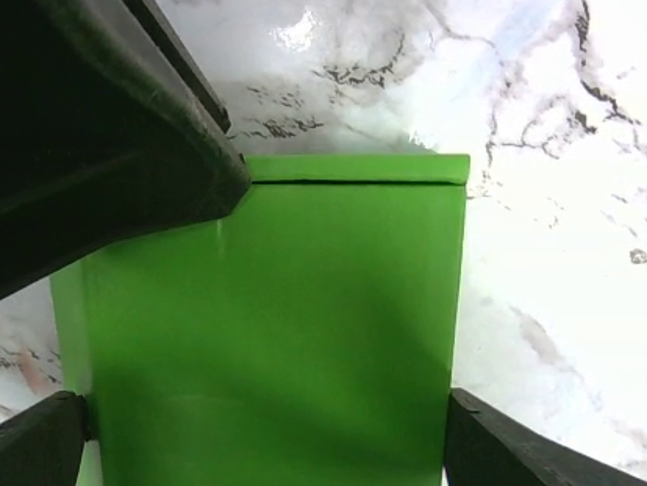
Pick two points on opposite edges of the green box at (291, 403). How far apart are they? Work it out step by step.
Real size ≈ 8.4 cm
Edges: (83, 393), (444, 412)
Size in the image = √((444 - 83)² + (412 - 393)²) = 361 px
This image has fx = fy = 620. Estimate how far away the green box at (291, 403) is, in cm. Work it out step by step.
Depth = focal length × real size / size in the image = 620 × 8.4 / 361 = 14.4 cm
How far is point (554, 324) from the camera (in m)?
0.160
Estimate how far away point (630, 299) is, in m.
0.157
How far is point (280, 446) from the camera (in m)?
0.144
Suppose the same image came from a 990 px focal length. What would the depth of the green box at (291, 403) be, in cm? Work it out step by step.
Depth = focal length × real size / size in the image = 990 × 8.4 / 361 = 23.0 cm
